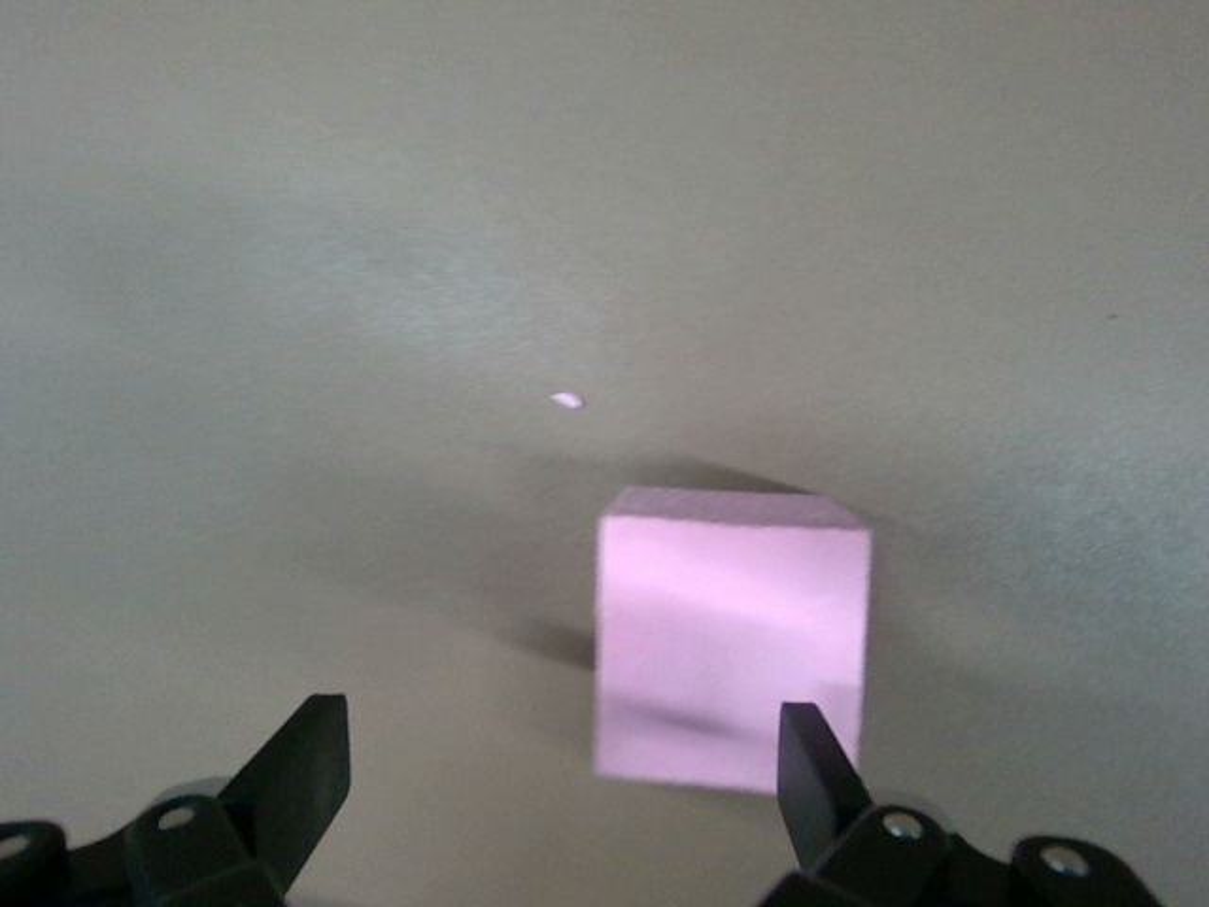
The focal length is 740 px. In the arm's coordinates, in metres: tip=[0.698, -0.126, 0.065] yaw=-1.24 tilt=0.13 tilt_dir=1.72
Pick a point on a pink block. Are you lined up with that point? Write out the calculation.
Pink block: pixel (732, 594)
Going straight down, the gripper lands at: (606, 644)
Gap right in the image ≈ 0.038 m
Gap up in the image ≈ 0.031 m
Image right, in the arm's axes = (cos(yaw), sin(yaw)) = (cos(-1.24), sin(-1.24)) = (0.325, -0.946)
Image up, in the arm's axes = (-sin(yaw), cos(yaw)) = (0.946, 0.325)
Move = gap right × image right + gap up × image up = 0.038 × (0.325, -0.946) + 0.031 × (0.946, 0.325) = (0.042, -0.026) m
Target = tip + move = (0.698, -0.126) + (0.042, -0.026) = (0.740, -0.152) m
Length of the move = √(0.042² + (-0.026)²) = 0.049 m
Lined up (within 0.02 m)? 0.049 ≥ 0.02, so no
